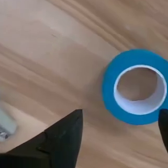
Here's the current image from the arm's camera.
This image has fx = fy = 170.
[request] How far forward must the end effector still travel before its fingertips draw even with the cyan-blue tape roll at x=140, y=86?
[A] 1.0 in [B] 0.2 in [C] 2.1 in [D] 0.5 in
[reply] [C] 2.1 in
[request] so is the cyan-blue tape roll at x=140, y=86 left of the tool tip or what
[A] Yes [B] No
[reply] [B] No
